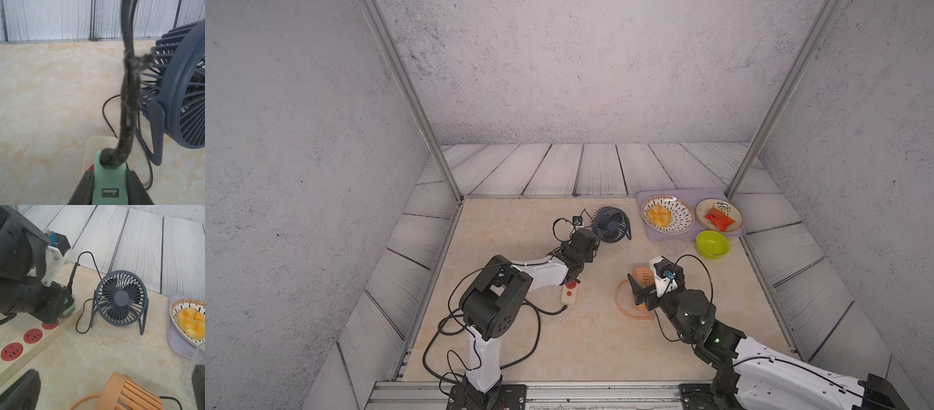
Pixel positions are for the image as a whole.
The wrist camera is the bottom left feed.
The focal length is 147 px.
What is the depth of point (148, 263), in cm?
56.5
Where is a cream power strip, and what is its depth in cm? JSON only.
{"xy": [19, 349], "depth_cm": 29.0}
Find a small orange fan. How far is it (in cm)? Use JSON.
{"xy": [128, 395], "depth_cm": 15.4}
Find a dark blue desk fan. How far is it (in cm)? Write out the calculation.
Location: (120, 298)
Opposite edges: (93, 296), (148, 305)
Size in pixels = √((148 - 93)² + (305 - 296)²) = 56 px
Actual size ≈ 13.3 cm
Distance = focal length × actual size / size in pixels = 147 × 13.3 / 56 = 34.9 cm
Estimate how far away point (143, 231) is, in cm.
56.2
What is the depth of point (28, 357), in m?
0.293
